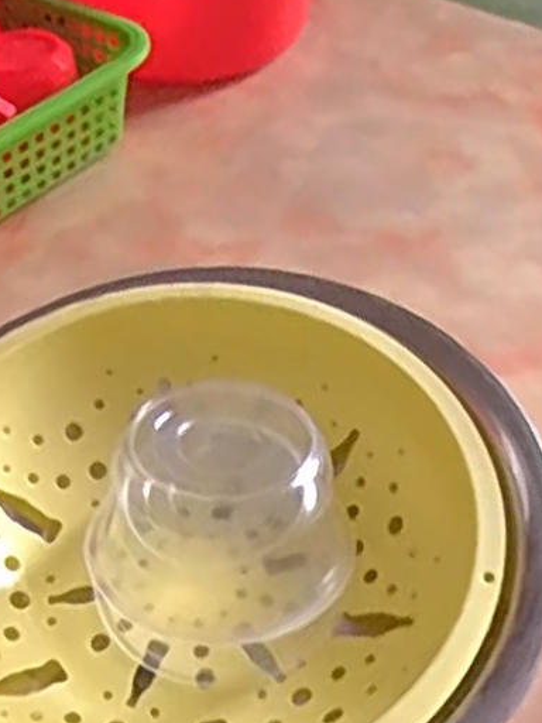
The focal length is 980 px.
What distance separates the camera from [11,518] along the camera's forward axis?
0.458 m

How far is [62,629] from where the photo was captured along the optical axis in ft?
1.414

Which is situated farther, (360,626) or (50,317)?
(50,317)

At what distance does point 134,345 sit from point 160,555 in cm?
10.5

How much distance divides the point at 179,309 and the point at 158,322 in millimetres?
12

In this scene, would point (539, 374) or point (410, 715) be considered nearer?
point (410, 715)

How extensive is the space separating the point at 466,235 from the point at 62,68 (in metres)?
0.285

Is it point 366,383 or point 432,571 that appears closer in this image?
point 432,571

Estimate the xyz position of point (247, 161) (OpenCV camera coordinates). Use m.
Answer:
(-0.016, -0.140, 0.690)

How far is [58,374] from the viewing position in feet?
1.582

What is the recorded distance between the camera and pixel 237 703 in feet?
1.324

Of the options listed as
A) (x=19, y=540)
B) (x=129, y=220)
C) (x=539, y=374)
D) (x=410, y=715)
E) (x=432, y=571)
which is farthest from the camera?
(x=129, y=220)

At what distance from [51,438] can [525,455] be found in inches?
8.87

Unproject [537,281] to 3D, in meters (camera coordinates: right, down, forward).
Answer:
(0.158, -0.048, 0.584)

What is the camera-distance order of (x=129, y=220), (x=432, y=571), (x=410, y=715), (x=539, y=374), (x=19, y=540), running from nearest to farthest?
(x=410, y=715)
(x=432, y=571)
(x=19, y=540)
(x=539, y=374)
(x=129, y=220)

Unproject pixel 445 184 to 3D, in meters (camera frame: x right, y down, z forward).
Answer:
(0.116, -0.118, 0.654)

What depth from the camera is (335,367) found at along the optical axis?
47.8 cm

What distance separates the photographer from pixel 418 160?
0.672 meters

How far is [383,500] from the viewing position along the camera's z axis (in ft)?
1.492

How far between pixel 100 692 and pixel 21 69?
1.358ft

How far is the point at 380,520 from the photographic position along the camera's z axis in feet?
1.479

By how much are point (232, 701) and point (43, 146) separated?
0.380 meters

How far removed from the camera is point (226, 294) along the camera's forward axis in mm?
486
